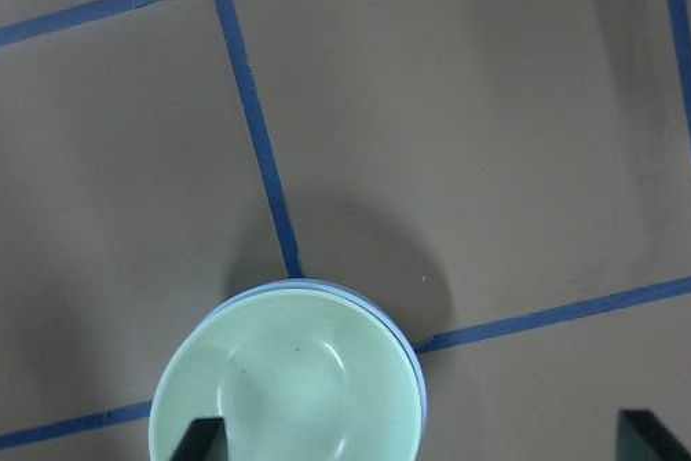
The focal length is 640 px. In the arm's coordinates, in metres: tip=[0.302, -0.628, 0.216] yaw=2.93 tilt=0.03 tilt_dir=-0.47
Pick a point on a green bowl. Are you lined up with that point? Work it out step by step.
Green bowl: pixel (310, 376)
Spot straight below the gripper: (403, 254)
Offset right in the picture ≈ -0.056 m
Offset up in the picture ≈ -0.070 m
Picture right, in the arm's axes = (cos(yaw), sin(yaw)) = (cos(2.93), sin(2.93)) = (-0.978, 0.210)
Picture up, in the arm's axes = (-sin(yaw), cos(yaw)) = (-0.210, -0.978)
Move = offset right × picture right + offset up × picture up = -0.056 × (-0.978, 0.210) + (-0.070) × (-0.210, -0.978) = (0.069, 0.057) m
Target = tip + move = (0.302, -0.628) + (0.069, 0.057) = (0.371, -0.571) m
Length of the move = √(0.069² + 0.057²) = 0.089 m
Lined up (within 0.02 m)? 0.089 ≥ 0.02, so no
